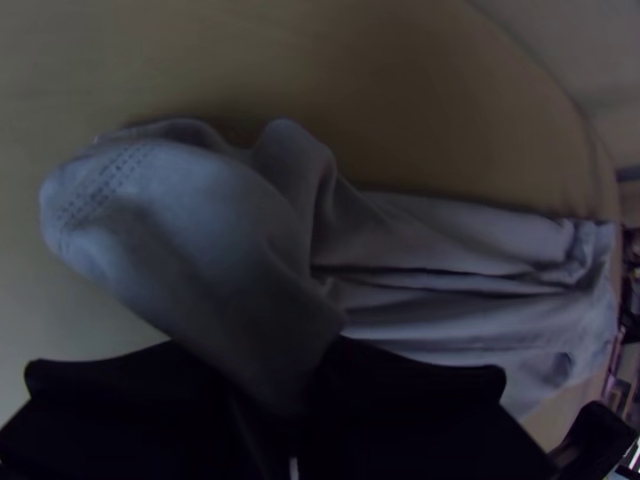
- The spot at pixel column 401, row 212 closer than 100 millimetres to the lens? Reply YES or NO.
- NO.
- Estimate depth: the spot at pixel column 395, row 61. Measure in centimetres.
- 17.1 centimetres.
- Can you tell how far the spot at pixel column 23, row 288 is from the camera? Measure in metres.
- 0.086 metres.
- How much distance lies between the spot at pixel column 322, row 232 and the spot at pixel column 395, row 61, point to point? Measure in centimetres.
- 12.9 centimetres.
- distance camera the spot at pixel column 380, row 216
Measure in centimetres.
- 14.7 centimetres.
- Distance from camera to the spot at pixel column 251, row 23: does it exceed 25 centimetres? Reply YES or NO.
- NO.
